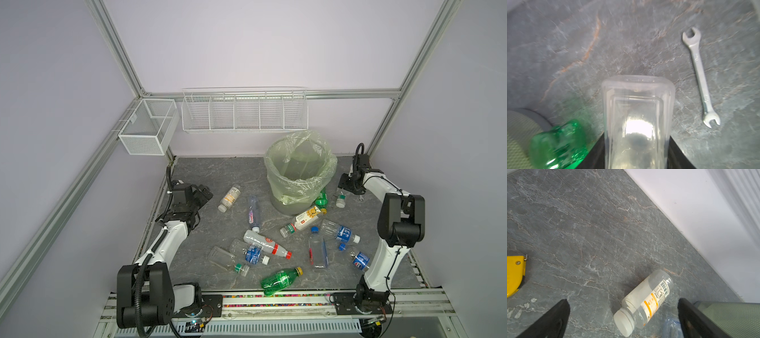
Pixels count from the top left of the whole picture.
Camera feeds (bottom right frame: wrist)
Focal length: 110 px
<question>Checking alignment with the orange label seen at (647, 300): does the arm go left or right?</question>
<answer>Right.</answer>
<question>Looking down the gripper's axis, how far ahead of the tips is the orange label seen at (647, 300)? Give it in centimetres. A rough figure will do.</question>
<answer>8 centimetres.</answer>
